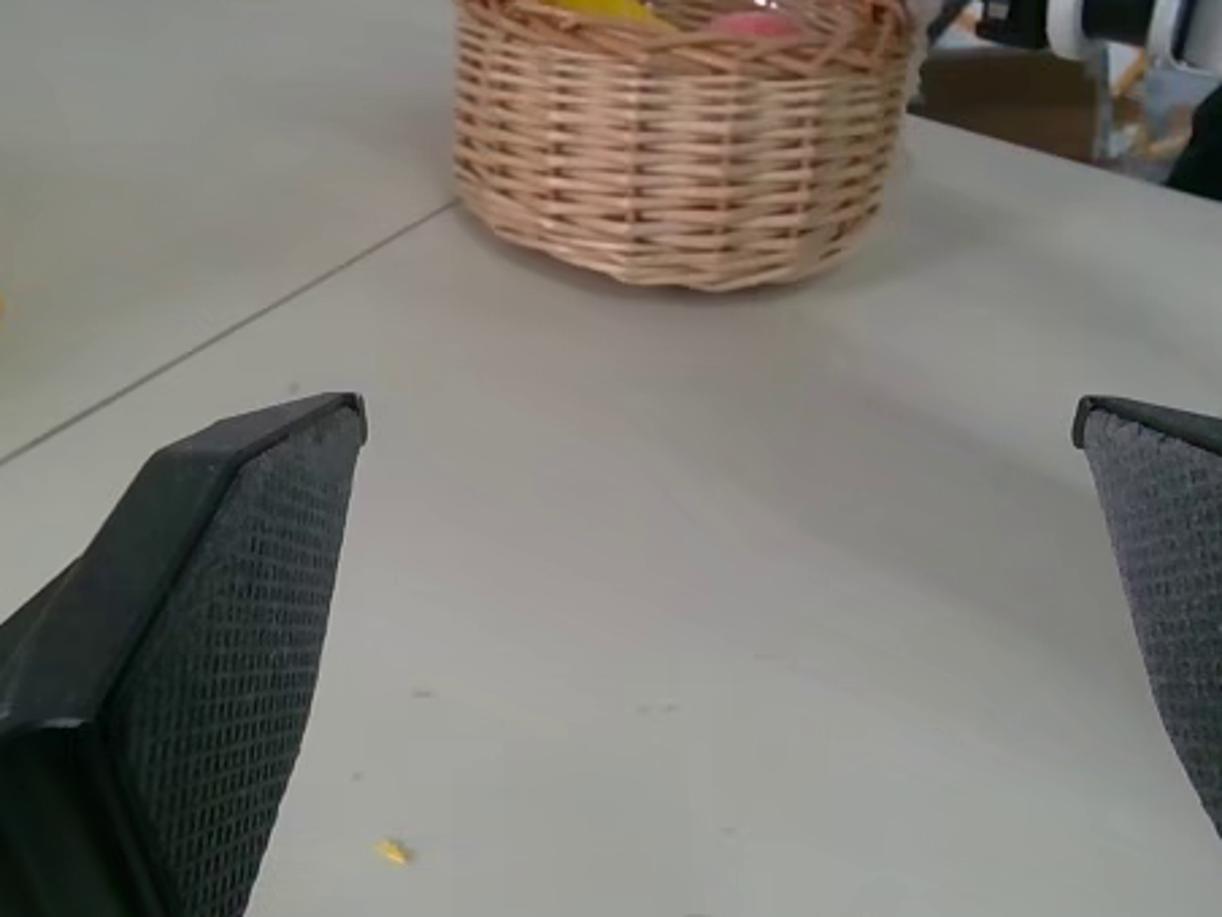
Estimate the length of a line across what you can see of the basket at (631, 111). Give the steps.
True size ≈ 17.8 cm
Edge pixels: (454, 104), (902, 122)
Size in the image = √((902 - 454)² + (122 - 104)²) = 448 px
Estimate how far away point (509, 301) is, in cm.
41.0
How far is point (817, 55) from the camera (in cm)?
37.9
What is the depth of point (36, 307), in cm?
37.1
